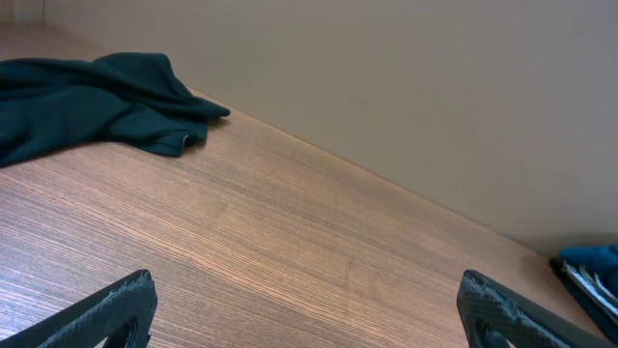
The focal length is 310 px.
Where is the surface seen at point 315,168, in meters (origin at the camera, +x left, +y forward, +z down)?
(-0.010, 0.546, -0.010)

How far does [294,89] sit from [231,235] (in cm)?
33.3

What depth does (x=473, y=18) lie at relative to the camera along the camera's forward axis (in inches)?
18.88

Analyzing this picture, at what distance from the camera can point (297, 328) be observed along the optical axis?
0.280 m

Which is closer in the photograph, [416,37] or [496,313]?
[496,313]

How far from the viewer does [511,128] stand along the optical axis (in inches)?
21.82

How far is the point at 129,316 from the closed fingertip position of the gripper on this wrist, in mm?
49

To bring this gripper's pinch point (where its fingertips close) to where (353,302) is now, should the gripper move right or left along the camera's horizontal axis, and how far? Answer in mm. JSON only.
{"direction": "right", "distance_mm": 48}

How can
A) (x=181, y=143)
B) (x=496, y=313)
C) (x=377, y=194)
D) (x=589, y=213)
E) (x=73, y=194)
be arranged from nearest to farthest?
(x=496, y=313) < (x=73, y=194) < (x=181, y=143) < (x=377, y=194) < (x=589, y=213)

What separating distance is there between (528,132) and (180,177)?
58.0cm

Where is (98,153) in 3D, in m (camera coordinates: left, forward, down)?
(0.236, 0.348, -0.024)

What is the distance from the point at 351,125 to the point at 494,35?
0.268m

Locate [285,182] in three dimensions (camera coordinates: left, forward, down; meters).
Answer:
(0.036, 0.469, 0.011)

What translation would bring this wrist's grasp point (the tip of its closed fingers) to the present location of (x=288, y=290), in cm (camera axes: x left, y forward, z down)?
(2.0, 21.3, 8.0)

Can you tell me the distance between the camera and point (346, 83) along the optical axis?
55.9 cm

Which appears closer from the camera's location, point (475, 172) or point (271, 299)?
point (271, 299)

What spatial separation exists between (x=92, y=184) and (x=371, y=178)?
0.455 m

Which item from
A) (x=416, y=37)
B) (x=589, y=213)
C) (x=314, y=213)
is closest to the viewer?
(x=314, y=213)

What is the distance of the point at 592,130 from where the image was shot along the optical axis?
53.5 cm

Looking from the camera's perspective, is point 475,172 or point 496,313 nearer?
point 496,313

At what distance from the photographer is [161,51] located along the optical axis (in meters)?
0.578

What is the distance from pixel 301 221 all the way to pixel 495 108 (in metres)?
0.401

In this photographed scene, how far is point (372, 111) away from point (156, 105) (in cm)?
35.8

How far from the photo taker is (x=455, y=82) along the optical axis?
53.1 centimetres

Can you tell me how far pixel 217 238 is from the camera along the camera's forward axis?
32.4cm

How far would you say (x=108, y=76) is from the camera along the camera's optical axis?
1.309ft

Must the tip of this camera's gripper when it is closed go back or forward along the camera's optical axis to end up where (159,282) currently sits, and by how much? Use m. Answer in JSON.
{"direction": "forward", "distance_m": 0.162}
